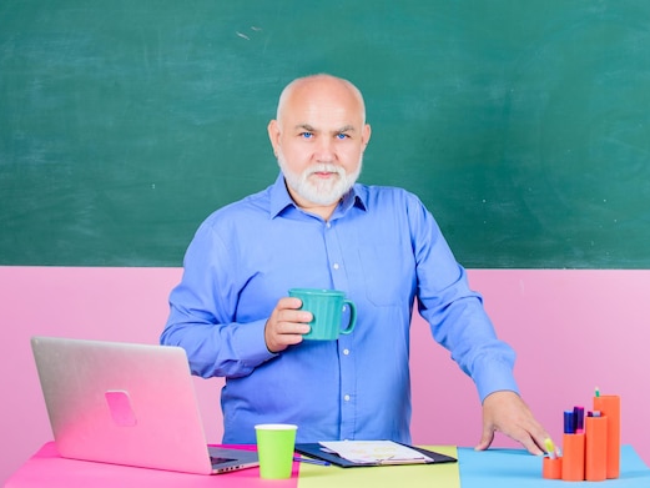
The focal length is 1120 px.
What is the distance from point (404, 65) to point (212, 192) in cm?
71

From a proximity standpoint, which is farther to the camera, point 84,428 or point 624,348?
point 624,348

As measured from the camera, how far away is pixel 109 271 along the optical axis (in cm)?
349

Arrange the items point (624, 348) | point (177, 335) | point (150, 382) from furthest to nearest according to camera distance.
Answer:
1. point (624, 348)
2. point (177, 335)
3. point (150, 382)

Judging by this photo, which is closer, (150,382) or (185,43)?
(150,382)

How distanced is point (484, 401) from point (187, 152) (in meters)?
1.57

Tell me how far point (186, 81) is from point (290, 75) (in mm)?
325

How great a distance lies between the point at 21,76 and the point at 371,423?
5.65 ft

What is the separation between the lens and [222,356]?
2424 mm

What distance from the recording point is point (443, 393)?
3458mm

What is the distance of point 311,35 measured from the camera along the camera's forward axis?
3.44 meters

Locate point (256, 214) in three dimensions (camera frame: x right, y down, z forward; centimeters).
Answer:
(-16, -7, 267)

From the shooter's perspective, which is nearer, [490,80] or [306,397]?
[306,397]

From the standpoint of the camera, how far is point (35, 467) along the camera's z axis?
6.29 feet

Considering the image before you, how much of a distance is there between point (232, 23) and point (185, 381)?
192cm

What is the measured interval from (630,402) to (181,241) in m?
1.46

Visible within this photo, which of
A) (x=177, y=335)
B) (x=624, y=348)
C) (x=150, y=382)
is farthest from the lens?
(x=624, y=348)

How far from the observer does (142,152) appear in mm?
3492

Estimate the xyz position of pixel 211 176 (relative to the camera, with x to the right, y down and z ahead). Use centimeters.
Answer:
(-35, -21, 348)

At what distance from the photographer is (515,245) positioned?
3.41m

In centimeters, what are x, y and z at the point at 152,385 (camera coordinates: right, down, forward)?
(-28, 23, 179)

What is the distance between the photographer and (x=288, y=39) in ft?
11.3

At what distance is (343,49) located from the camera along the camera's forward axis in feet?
11.3
